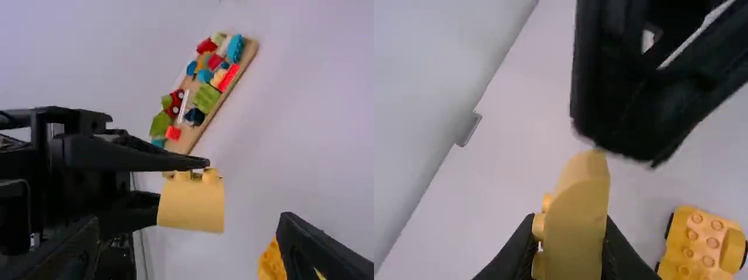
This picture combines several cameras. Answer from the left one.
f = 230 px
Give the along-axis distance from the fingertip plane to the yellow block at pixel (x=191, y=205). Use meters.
0.017
